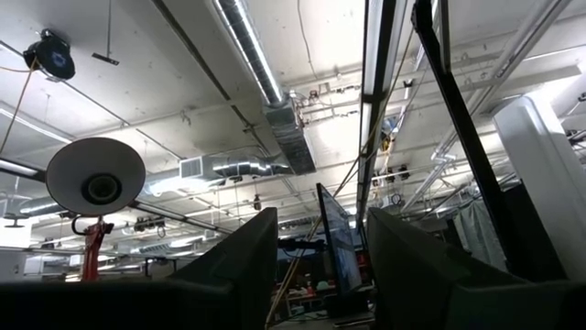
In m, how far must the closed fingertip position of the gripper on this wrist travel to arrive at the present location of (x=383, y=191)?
5.202

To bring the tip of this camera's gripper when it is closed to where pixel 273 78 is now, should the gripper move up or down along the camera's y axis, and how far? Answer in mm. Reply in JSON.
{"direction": "up", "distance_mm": 703}

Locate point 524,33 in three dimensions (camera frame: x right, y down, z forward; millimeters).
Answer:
(1834, -1079, 2350)

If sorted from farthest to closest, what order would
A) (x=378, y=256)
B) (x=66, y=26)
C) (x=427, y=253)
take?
(x=66, y=26)
(x=378, y=256)
(x=427, y=253)

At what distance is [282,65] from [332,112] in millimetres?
896

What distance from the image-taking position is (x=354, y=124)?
3.446m

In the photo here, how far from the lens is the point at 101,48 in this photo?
2.161 meters

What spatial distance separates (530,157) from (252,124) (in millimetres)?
3127

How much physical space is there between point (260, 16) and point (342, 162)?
2.606 meters

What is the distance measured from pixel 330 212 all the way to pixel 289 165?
96.36 inches

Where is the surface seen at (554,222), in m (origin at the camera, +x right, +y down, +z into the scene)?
(2.710, 0.566, 3.067)

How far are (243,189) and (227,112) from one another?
1960 mm

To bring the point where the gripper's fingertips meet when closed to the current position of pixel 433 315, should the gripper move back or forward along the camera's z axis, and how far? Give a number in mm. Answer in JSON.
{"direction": "back", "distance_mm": 46}

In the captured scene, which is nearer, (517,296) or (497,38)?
(517,296)

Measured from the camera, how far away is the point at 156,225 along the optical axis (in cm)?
500.3

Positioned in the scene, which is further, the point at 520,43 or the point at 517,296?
the point at 520,43

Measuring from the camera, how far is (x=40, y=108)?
8.506ft

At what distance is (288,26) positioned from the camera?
2.184 metres

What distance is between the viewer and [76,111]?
2698mm

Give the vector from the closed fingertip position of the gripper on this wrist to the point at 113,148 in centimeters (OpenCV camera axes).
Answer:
(-32.2, -5.2, 39.3)

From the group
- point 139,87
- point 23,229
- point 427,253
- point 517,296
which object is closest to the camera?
point 517,296

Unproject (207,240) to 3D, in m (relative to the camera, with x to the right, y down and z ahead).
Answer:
(-1.588, 1.305, 5.329)

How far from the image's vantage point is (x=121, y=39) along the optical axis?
2.124 meters

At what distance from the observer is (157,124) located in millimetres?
3052

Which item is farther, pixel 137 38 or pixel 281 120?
pixel 281 120

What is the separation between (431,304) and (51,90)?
321.2 centimetres

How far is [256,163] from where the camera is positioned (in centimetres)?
362.1
